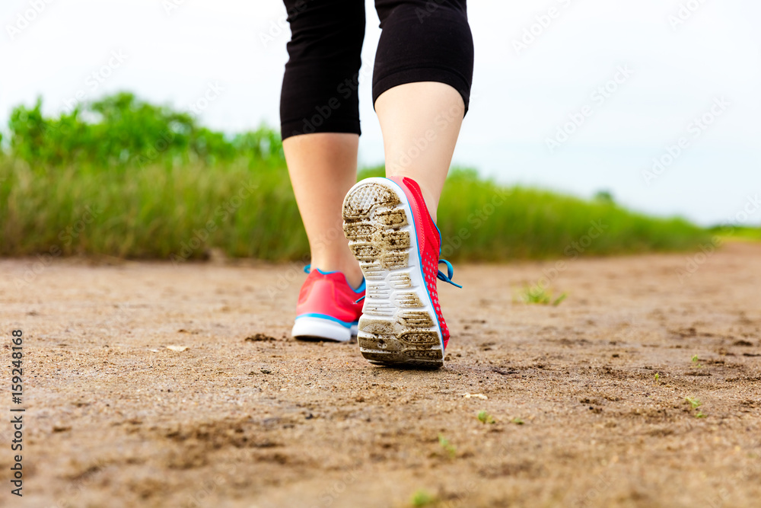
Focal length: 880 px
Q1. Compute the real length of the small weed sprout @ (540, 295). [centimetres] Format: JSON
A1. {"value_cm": 10.4}

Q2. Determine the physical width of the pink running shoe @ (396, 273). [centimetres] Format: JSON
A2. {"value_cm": 10.7}

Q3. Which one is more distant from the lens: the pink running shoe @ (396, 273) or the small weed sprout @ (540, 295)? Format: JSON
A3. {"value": "small weed sprout"}

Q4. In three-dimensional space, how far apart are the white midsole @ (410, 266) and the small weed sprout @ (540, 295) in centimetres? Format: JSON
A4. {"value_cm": 100.2}

